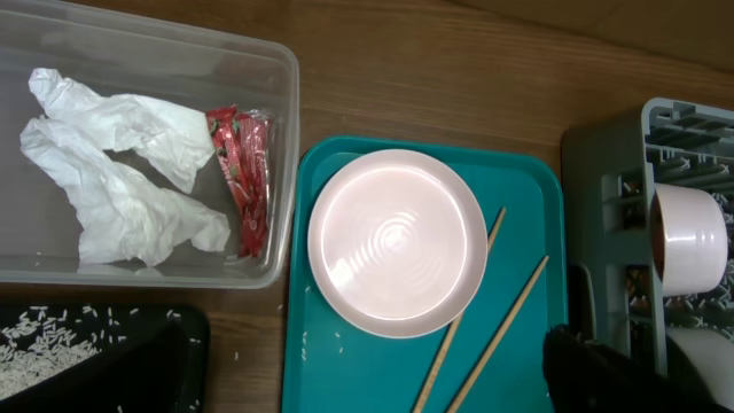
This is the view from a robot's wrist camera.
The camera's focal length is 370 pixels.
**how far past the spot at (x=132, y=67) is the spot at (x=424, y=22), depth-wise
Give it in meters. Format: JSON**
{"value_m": 0.106}

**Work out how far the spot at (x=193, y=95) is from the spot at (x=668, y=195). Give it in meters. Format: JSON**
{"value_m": 0.459}

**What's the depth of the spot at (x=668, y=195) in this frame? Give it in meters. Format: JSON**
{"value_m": 0.346}

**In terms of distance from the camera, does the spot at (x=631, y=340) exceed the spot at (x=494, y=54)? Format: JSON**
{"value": false}

